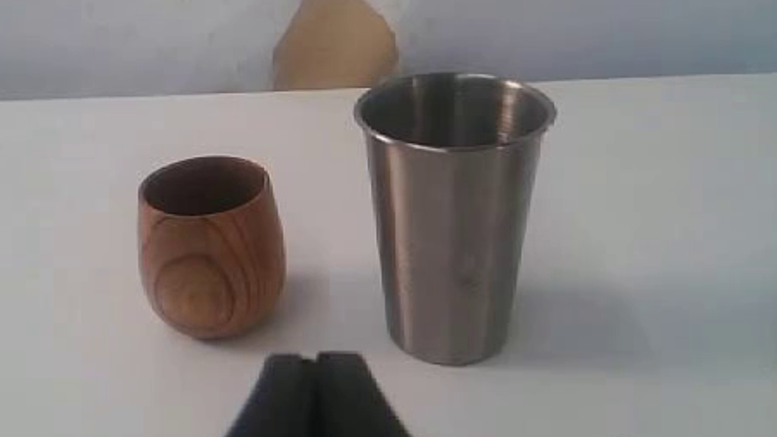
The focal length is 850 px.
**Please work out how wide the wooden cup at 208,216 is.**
Around 0.069 meters

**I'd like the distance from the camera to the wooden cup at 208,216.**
Around 0.392 meters

